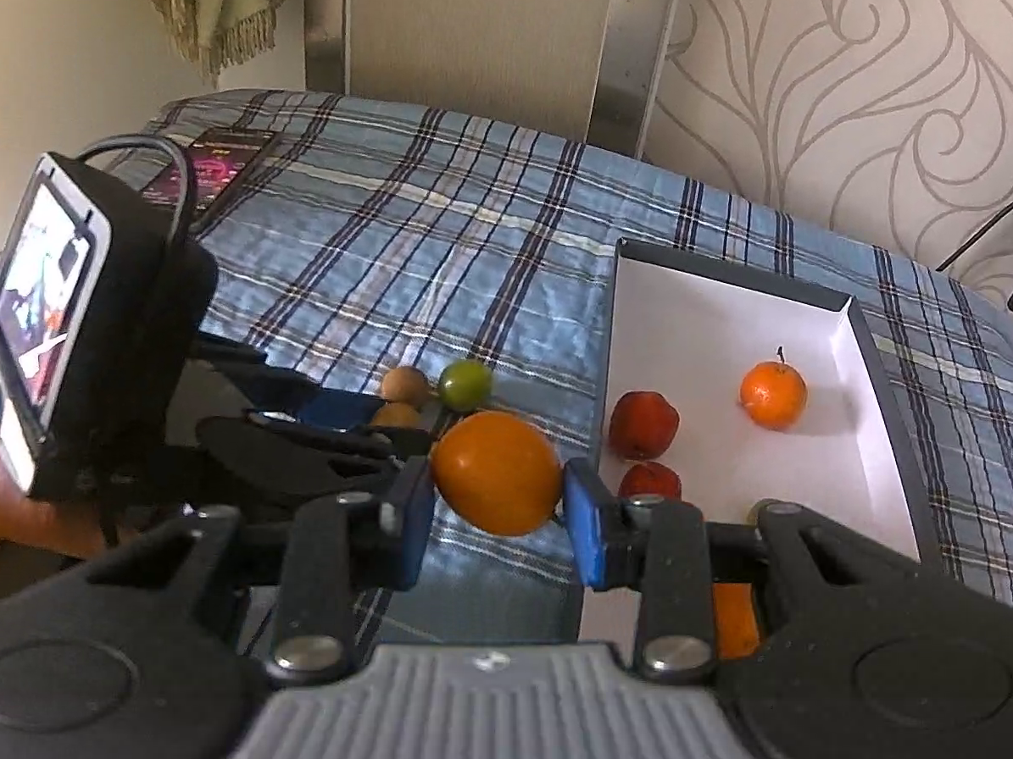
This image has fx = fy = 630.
For my lab report, what is the width of the large orange at [495, 468]?
A: 2.5 cm B: 1.3 cm C: 0.7 cm D: 0.4 cm
A
How far from the green fruit at [463, 388] is the large orange at [495, 468]?
A: 18.4 cm B: 38.1 cm
A
How far does the green fruit at [463, 388] lie from the point of view of this shot?
A: 16.8 cm B: 31.2 cm
B
